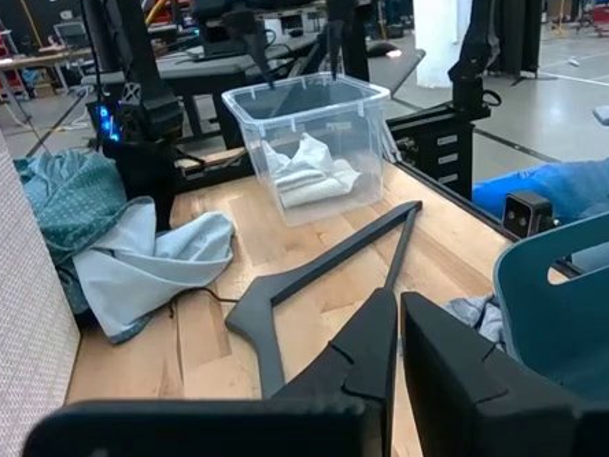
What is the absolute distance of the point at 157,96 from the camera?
0.677 meters

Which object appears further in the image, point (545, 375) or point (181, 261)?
point (181, 261)

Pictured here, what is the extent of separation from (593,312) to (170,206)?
58.4 cm

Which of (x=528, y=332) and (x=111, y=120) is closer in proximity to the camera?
(x=528, y=332)

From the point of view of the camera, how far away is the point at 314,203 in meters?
0.604

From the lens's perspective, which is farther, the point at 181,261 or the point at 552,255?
the point at 181,261

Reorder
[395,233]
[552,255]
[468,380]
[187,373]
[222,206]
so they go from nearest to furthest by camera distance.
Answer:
[468,380] < [552,255] < [187,373] < [395,233] < [222,206]

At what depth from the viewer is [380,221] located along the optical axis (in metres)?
0.568

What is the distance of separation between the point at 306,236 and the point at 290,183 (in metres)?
0.072

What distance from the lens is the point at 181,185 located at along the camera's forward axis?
79.5 centimetres

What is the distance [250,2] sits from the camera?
1.509 ft

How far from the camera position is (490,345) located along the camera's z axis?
7.2 centimetres

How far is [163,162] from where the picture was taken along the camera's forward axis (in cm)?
67.4

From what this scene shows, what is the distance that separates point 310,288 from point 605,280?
0.281m

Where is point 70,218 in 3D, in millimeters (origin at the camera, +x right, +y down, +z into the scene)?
(-234, -10, 475)

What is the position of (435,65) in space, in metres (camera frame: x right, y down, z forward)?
(1.140, -1.420, 3.751)

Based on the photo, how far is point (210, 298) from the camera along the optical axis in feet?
1.639

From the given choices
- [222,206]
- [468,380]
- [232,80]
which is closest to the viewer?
[468,380]

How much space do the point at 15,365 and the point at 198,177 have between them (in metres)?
0.512

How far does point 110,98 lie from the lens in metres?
0.663

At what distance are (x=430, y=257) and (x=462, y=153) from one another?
536 mm

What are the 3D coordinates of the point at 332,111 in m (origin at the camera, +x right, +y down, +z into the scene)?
(0.035, -0.139, 0.531)
